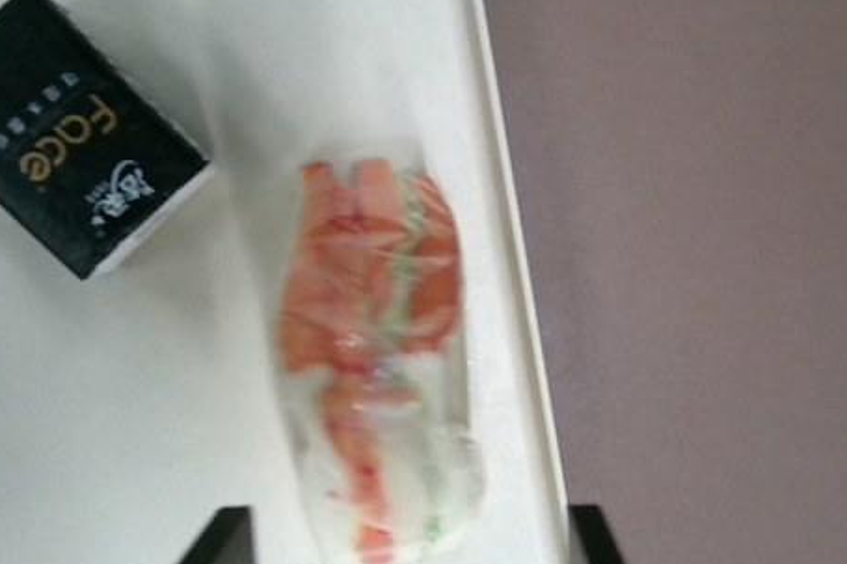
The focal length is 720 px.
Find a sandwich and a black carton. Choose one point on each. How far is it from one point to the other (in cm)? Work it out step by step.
Sandwich: at (375, 369), depth ≈ 22.8 cm
Black carton: at (53, 133), depth ≈ 21.0 cm
Difference in the image plane ≈ 11.8 cm
Depth difference = 22.8 − 21.0 = 1.8 cm
Distance = √(difference in the image plane² + depth difference²) = √(11.8² + 1.8²) = 11.9 cm
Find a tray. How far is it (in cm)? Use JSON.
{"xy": [136, 447], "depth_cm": 25.2}
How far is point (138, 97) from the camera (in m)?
0.216
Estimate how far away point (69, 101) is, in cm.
21.0
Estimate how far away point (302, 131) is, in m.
0.248
